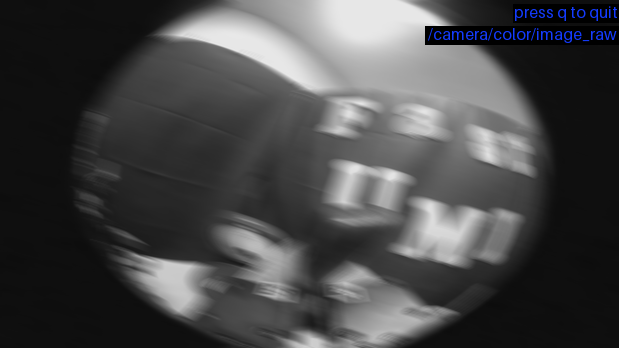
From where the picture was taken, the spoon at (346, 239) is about 5.2 centimeters away.
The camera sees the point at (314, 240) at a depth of 6.0 centimeters.
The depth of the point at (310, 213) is 82.5 centimeters.
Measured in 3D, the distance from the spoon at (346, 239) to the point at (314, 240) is 1.5 centimeters.
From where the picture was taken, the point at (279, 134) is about 113.3 centimeters away.
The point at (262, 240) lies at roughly 35.9 centimeters from the camera.
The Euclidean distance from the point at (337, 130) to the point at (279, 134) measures 47.4 centimeters.
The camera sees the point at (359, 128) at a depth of 82.3 centimeters.
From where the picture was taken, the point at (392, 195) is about 61.8 centimeters away.
